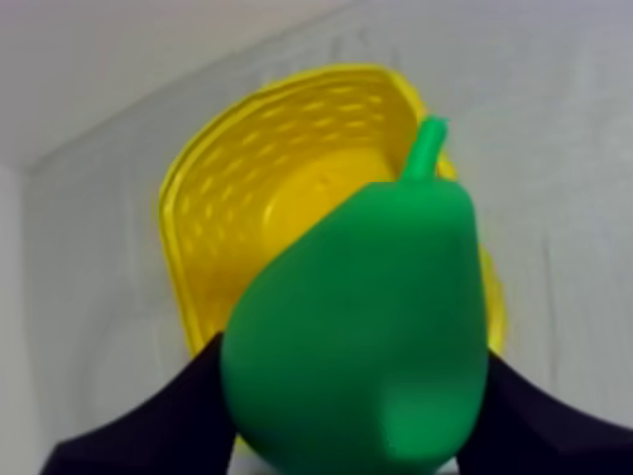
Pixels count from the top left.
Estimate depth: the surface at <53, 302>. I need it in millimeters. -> 511 millimetres.
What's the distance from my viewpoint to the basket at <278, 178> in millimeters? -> 405 millimetres.
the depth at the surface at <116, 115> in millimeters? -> 524 millimetres.
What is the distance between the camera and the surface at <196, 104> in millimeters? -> 485 millimetres.
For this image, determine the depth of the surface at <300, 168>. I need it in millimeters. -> 406 millimetres.
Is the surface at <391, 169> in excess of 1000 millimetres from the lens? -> No.
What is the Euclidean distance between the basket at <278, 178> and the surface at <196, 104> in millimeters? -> 152 millimetres.
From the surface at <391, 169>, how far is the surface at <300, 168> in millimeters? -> 75 millimetres.
